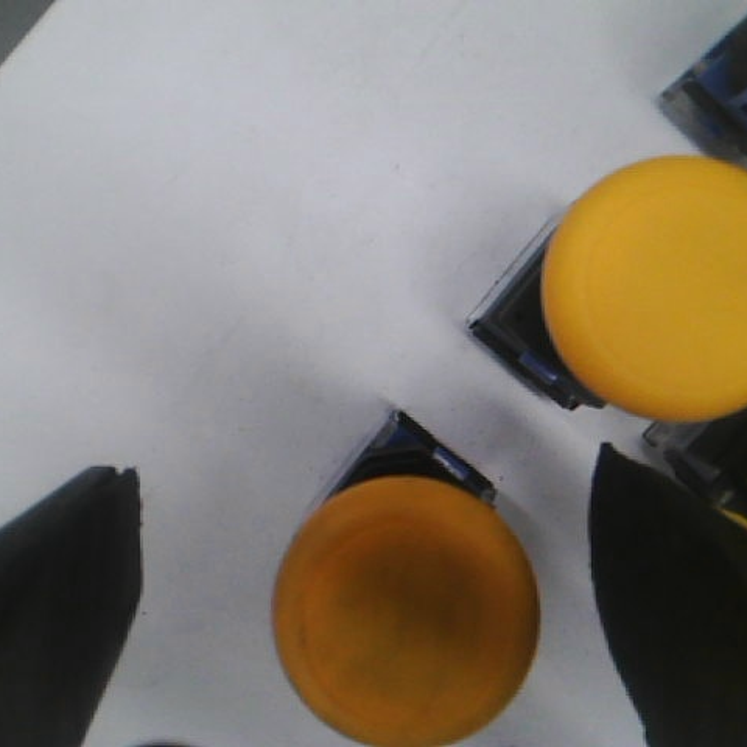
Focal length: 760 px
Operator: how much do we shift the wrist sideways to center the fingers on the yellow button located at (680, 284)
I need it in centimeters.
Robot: right 4.5
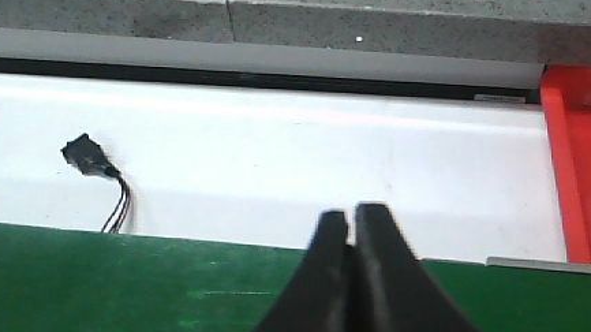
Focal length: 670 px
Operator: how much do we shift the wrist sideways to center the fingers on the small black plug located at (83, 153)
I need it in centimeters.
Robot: left 18.7
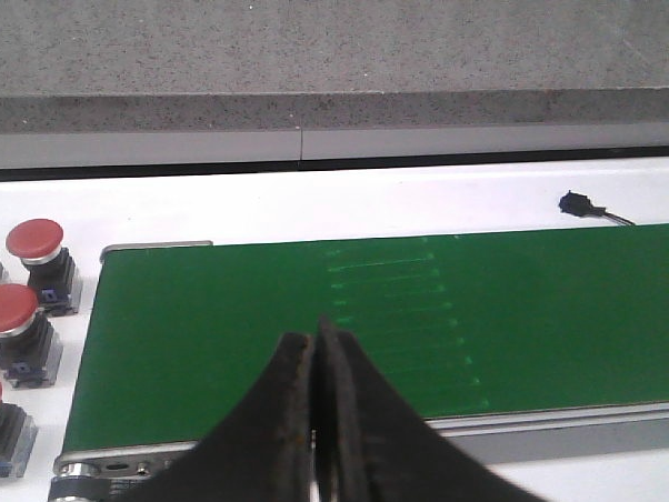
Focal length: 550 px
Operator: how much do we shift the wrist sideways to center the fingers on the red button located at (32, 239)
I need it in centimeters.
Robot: left 19.7
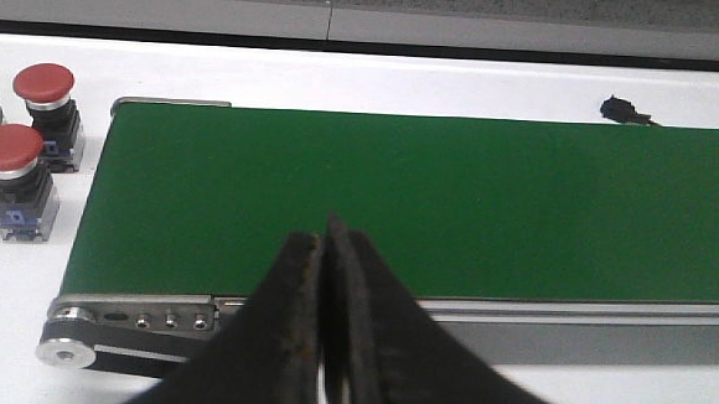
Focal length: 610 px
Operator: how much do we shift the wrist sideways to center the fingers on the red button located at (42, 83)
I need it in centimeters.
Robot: left 18.4
